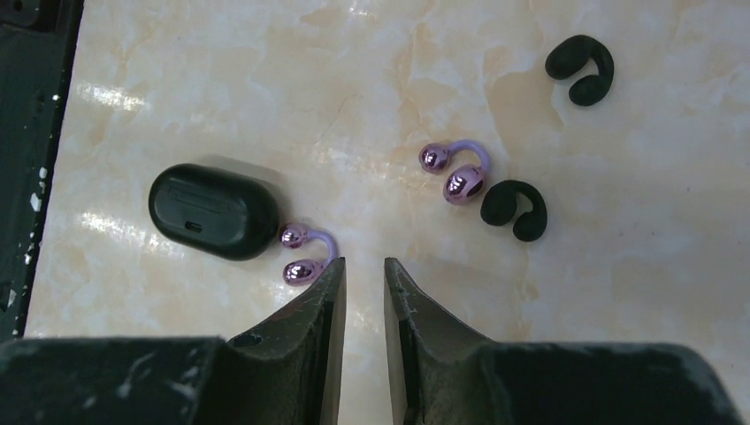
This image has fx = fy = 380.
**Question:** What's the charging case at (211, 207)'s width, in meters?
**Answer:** 0.038 meters.

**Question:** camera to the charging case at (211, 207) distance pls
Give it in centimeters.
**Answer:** 17.3 centimeters.

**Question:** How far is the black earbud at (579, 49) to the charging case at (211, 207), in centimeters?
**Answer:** 16.5 centimeters.

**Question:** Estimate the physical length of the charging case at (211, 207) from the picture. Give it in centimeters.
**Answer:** 6.4 centimeters.

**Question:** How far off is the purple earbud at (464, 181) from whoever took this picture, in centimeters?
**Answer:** 15.3 centimeters.

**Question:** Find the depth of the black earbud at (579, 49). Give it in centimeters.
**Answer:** 14.4 centimeters.

